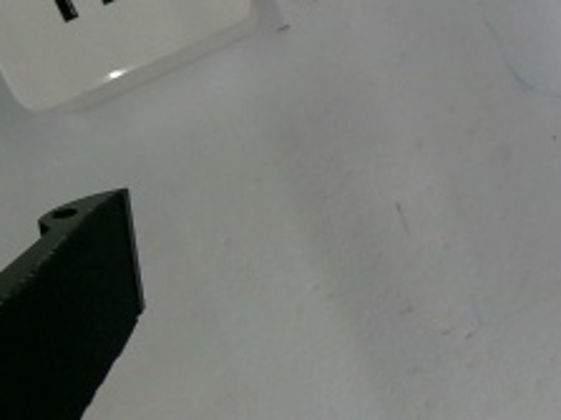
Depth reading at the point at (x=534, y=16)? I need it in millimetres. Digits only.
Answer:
204
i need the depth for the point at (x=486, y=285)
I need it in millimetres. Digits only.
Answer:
225
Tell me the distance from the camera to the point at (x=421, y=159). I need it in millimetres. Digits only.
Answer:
216
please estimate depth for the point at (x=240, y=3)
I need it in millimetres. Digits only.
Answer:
179
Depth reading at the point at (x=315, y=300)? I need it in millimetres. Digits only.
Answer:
228
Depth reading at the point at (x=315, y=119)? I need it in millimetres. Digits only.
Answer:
214
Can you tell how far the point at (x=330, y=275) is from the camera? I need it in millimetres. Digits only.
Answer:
226
